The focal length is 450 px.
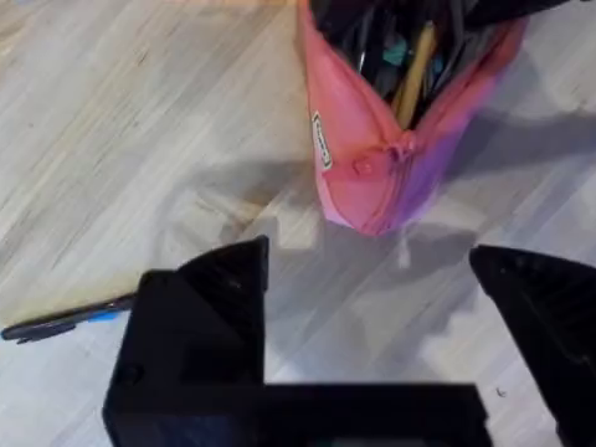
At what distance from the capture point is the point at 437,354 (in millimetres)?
343

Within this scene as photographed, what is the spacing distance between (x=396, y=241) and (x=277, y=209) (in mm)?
92

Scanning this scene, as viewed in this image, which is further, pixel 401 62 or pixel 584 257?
pixel 584 257

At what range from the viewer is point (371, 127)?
25.4 centimetres

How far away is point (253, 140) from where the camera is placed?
342 millimetres

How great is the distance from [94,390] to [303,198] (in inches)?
8.67

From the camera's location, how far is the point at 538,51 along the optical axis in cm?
34.3

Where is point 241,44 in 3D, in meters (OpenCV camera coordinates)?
(-0.043, -0.136, 0.342)

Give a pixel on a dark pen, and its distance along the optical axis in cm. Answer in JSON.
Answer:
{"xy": [68, 323], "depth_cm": 33.7}

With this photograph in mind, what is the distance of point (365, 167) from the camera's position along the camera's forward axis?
0.859 ft

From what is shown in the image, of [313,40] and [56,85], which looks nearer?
[313,40]

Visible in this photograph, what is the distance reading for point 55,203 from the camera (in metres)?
0.341

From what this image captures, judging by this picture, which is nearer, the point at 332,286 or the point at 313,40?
the point at 313,40

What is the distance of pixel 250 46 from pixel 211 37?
0.030 metres

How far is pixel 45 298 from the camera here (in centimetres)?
34.1

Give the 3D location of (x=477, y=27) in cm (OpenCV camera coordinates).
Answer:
(10.8, -11.8, 28.1)

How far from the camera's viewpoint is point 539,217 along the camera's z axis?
344mm

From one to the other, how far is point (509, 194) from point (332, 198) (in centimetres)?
13.8
